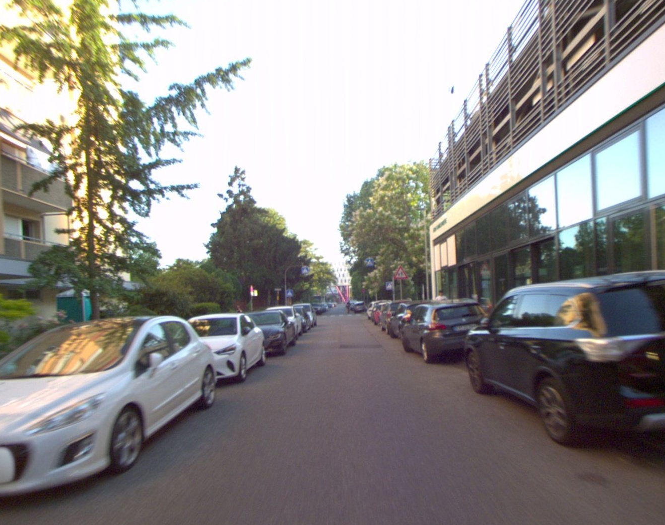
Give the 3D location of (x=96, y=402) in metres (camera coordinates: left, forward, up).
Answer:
(2.21, 4.19, -1.33)

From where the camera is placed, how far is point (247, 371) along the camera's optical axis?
32.0 ft

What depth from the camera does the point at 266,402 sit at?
767cm

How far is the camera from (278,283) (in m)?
57.2

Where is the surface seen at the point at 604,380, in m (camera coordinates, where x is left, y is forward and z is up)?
(-2.30, 3.75, -1.00)

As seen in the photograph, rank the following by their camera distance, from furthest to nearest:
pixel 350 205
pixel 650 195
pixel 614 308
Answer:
pixel 350 205 → pixel 650 195 → pixel 614 308

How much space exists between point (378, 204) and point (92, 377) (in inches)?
1274

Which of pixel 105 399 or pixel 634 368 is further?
pixel 105 399

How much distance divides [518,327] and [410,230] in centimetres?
3192

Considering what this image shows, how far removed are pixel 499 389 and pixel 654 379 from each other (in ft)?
11.2

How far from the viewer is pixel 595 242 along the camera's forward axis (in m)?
10.0

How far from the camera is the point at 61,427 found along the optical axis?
379cm

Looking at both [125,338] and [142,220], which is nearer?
[125,338]

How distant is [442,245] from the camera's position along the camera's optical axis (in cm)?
2484

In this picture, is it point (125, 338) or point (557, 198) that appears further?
point (557, 198)

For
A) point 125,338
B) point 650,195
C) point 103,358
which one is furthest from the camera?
point 650,195

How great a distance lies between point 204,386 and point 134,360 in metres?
2.02

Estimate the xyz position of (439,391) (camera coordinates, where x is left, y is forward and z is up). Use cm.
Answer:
(-195, 804, -235)

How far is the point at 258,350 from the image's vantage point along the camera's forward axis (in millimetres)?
11062

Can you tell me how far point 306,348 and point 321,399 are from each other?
350 inches

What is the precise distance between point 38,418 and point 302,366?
27.5ft

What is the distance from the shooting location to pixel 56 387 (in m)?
4.39

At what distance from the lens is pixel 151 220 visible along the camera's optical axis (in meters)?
15.8
